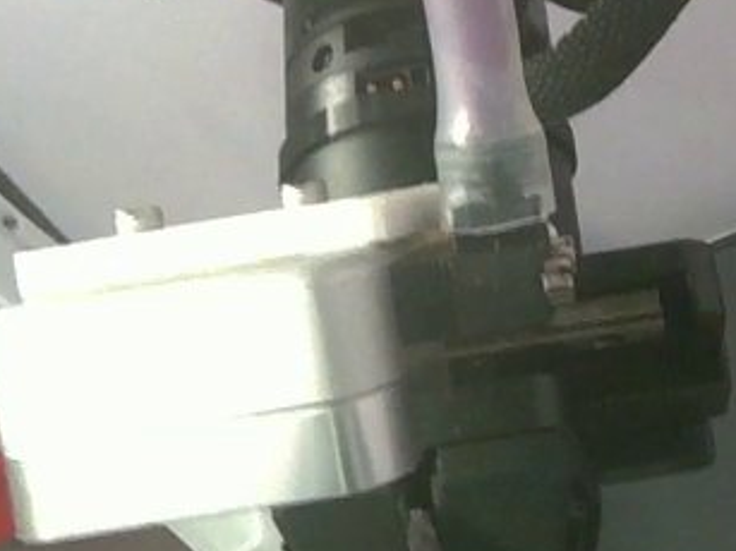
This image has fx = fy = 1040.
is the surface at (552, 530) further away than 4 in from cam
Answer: yes
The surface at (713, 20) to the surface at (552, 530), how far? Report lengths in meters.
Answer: It comes to 0.536 m.
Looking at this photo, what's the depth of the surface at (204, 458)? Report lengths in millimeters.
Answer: 112 mm, roughly.
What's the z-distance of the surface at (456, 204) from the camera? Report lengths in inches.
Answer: It's roughly 4.5 in from the lens.
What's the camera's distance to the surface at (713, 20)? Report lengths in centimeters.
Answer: 61.8 cm from the camera.
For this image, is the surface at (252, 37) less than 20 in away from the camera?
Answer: no
